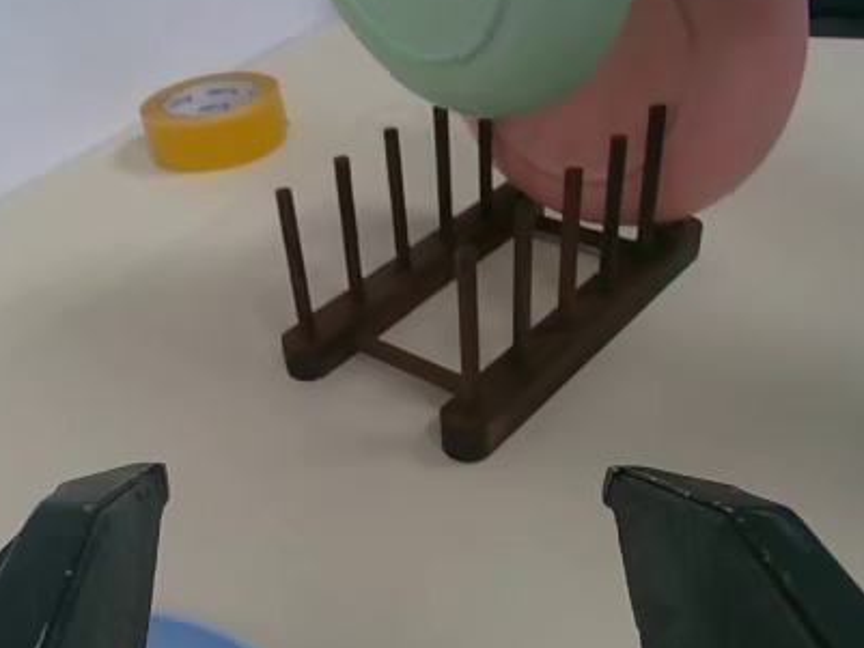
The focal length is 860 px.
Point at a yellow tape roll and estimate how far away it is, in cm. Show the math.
Location: (210, 119)
Opposite edges: (145, 138), (284, 107)
Span in the image = sqrt((284 - 145)^2 + (138 - 107)^2) = 142 px
Physical span ≈ 10.3 cm
Distance = focal length * physical span / span in the image = 860 * 10.3 / 142 = 62.4 cm
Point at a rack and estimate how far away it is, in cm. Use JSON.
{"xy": [522, 298], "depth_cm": 34.6}
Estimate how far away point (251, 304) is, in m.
0.46
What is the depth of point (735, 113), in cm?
35.6
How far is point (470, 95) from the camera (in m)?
0.36
